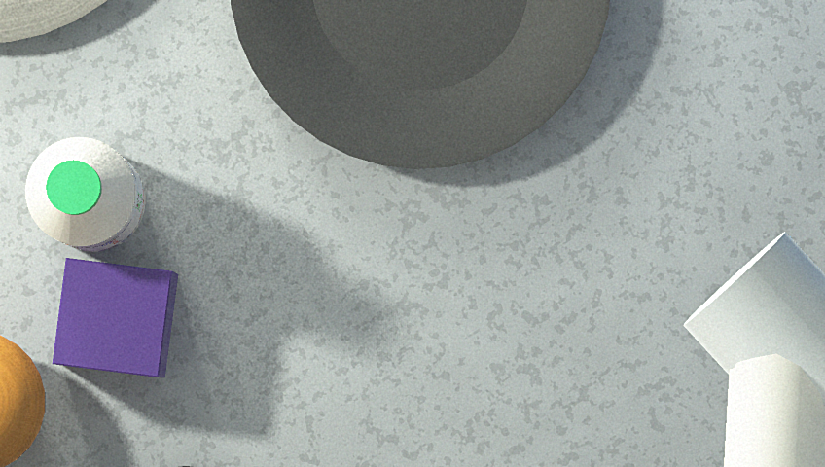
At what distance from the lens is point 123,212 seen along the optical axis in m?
2.16

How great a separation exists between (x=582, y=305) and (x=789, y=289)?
511mm

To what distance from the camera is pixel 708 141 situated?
2.26 meters

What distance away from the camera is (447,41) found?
226.2 centimetres

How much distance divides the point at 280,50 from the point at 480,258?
0.556 ft

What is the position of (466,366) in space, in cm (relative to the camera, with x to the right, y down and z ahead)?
(3.2, 7.8, 225.8)

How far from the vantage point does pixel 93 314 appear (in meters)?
2.20

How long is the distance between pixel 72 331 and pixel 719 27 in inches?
16.59

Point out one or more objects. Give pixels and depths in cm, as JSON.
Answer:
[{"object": "bottle", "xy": [85, 195], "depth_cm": 211.8}]

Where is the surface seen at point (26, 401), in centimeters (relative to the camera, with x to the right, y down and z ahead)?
(-22.0, 9.6, 219.3)

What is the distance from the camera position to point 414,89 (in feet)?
7.42

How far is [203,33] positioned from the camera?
89.19 inches

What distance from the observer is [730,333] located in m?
1.76

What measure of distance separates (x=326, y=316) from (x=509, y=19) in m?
0.20

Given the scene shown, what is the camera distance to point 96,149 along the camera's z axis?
215.4 cm
